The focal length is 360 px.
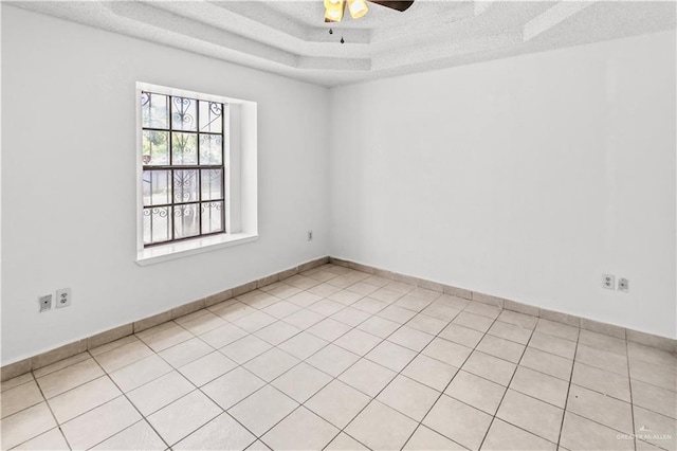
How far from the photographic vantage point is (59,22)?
2404mm

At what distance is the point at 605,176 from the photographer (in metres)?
2.90

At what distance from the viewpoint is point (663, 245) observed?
8.91 feet

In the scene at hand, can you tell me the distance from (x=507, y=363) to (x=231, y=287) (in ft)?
8.69

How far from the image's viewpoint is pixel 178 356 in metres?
2.62

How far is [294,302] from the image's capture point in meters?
3.65

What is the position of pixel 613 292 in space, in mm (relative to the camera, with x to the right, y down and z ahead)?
(2270, 556, 2947)

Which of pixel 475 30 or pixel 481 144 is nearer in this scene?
pixel 475 30

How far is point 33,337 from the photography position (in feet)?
7.96

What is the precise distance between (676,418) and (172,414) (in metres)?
2.83

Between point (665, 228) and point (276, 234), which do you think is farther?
point (276, 234)

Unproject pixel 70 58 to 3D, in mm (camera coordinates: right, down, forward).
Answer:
(-1862, -1157, 2475)

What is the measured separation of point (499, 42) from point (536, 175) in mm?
1192

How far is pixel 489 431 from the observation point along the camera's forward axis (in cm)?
189

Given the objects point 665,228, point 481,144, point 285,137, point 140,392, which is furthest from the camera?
point 285,137

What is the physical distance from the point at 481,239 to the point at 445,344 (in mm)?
1283

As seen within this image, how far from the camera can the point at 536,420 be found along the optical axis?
198cm

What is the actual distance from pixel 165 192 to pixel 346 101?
2.48 meters

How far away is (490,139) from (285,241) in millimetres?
2537

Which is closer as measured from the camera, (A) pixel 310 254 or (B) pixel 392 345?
(B) pixel 392 345

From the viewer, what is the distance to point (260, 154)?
396cm

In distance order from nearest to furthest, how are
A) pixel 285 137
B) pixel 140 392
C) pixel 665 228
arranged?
pixel 140 392 < pixel 665 228 < pixel 285 137

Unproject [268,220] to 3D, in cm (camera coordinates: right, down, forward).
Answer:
(-82, -6, 413)
